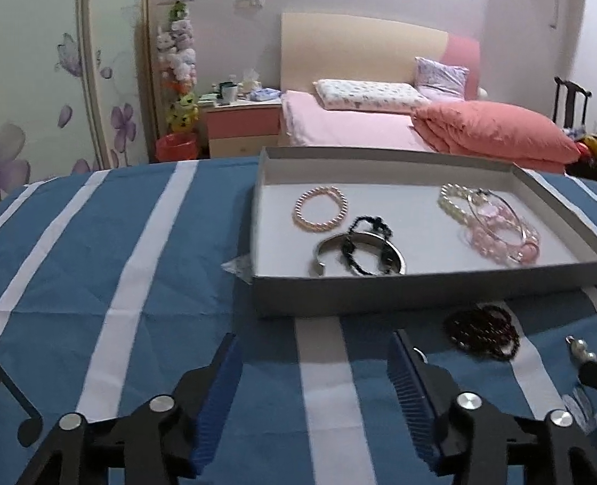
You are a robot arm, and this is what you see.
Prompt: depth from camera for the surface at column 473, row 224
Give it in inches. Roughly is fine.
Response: 11in.

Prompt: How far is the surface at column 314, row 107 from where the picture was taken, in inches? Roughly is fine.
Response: 68in or so.

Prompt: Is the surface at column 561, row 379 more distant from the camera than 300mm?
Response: No.

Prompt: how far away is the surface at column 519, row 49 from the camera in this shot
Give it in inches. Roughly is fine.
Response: Roughly 76in.

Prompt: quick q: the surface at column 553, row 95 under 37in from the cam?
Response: No.

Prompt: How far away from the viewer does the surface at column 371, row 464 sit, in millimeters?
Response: About 125mm.

